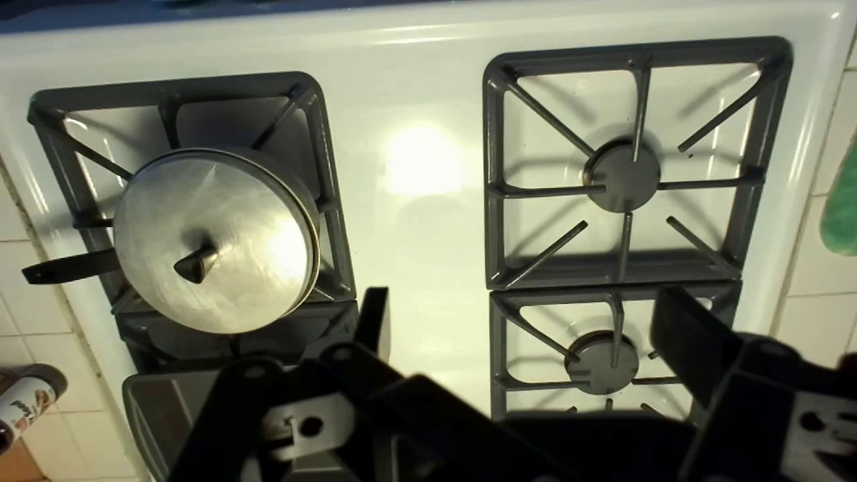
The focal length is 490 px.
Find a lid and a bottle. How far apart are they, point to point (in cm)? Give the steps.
Lid: pixel (234, 274), depth ≈ 39.7 cm
Bottle: pixel (30, 402), depth ≈ 51.9 cm
Difference in the image plane ≈ 30.0 cm
Depth difference = 51.9 - 39.7 = 12.2 cm
Straight-line distance = √(difference in the image plane² + depth difference²) = √(30.0² + 12.2²) = 32.4 cm
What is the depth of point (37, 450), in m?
0.62
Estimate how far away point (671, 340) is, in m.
0.15
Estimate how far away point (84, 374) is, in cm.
56.3
